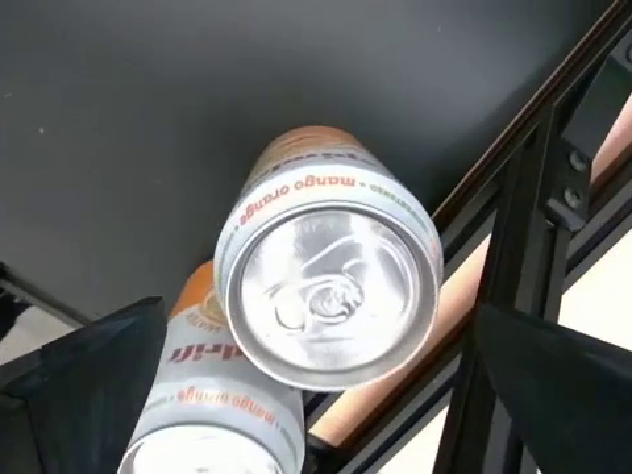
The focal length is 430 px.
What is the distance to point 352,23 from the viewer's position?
198 millimetres

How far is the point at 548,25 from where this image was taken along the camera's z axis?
20.2 centimetres

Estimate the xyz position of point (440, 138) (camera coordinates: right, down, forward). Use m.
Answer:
(0.061, -0.049, 0.218)

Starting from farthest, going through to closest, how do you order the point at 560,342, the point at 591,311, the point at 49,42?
the point at 591,311, the point at 49,42, the point at 560,342

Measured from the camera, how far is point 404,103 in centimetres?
21.1

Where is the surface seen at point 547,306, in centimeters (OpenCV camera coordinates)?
(8.1, 2.4, 15.6)

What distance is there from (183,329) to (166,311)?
0.099 metres

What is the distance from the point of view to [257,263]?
11.8 cm

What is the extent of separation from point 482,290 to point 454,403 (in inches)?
1.77

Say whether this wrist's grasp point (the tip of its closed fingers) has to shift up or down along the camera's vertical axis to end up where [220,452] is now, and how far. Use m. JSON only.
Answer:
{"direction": "down", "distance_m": 0.048}

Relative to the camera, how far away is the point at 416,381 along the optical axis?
258 millimetres

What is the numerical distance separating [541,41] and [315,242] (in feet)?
0.534

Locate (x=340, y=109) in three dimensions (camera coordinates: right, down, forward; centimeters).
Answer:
(1.1, -6.2, 21.2)

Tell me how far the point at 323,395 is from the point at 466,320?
0.322 feet

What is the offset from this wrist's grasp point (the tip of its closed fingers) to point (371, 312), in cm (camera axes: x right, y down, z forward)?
(1.4, 0.2, 1.3)

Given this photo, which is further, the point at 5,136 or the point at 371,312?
the point at 5,136

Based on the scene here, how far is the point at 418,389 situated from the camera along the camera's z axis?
255 mm

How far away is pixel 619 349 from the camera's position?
8.2 centimetres

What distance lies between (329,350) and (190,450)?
55 millimetres

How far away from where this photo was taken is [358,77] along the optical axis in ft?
0.677

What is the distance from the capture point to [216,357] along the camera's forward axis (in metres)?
0.141

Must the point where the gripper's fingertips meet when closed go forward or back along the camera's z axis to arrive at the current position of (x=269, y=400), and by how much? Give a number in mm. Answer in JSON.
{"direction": "forward", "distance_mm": 28}

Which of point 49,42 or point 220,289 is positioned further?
point 49,42

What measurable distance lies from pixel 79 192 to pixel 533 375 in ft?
0.729

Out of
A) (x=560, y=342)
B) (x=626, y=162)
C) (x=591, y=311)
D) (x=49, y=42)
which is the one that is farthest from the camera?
(x=591, y=311)

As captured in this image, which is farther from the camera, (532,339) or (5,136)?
(5,136)

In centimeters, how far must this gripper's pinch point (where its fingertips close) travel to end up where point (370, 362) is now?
2.8
